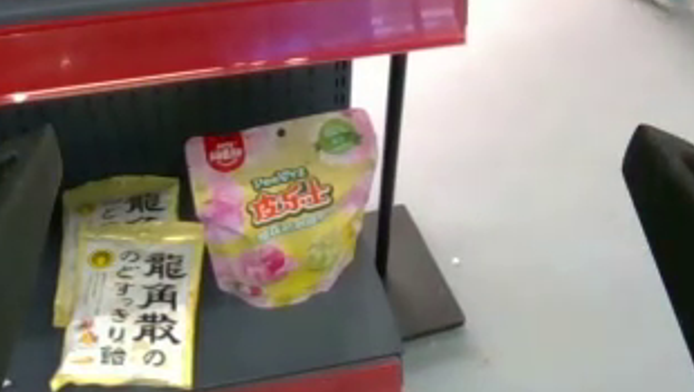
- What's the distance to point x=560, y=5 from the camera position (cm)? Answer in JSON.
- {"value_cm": 219.3}
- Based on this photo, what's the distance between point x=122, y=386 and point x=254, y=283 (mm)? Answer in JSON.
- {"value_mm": 161}
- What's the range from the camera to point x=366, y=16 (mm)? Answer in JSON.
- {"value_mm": 409}
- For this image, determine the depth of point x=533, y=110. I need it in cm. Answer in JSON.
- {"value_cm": 187.6}
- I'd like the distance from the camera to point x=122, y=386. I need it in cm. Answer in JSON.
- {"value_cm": 68.1}
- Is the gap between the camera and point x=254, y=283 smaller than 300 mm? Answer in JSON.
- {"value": false}
